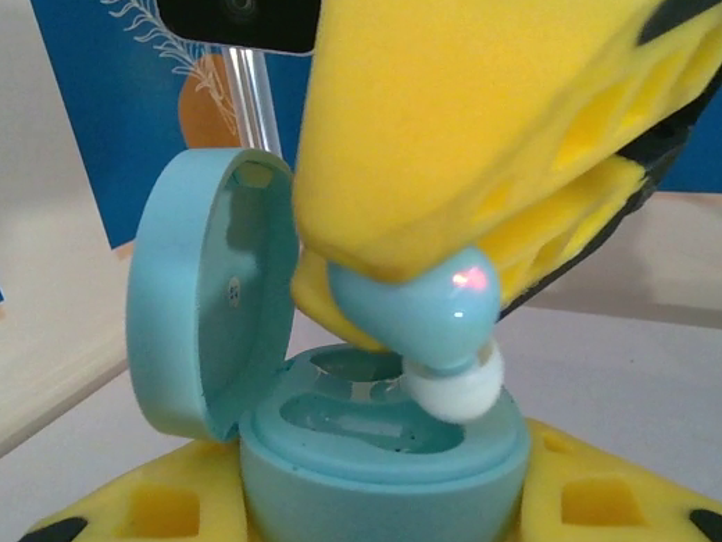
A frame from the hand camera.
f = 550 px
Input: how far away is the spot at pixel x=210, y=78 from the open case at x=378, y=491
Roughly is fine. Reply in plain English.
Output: My estimate is 77 cm.
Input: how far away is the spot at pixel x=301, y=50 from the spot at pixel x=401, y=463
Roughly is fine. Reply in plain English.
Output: My estimate is 11 cm.
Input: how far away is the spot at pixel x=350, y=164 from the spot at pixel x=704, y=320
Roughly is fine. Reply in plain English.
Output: My estimate is 70 cm.
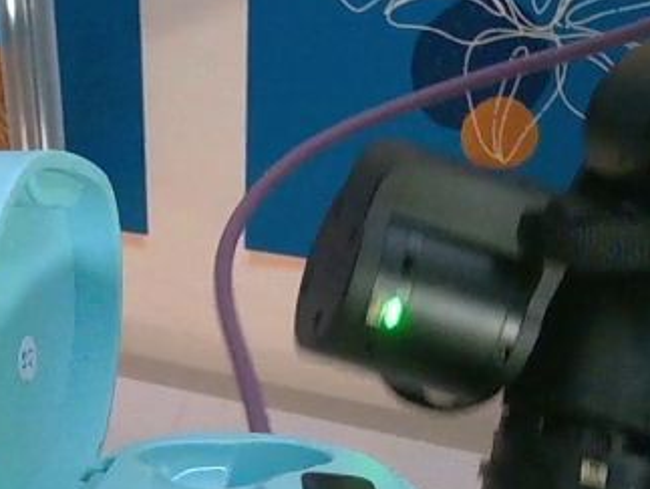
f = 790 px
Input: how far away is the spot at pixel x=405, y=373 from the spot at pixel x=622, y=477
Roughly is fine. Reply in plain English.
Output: My estimate is 7 cm.
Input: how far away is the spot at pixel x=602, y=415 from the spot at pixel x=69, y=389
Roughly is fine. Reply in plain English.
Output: My estimate is 18 cm.
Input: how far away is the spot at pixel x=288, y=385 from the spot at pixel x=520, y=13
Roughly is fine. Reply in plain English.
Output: My estimate is 41 cm.
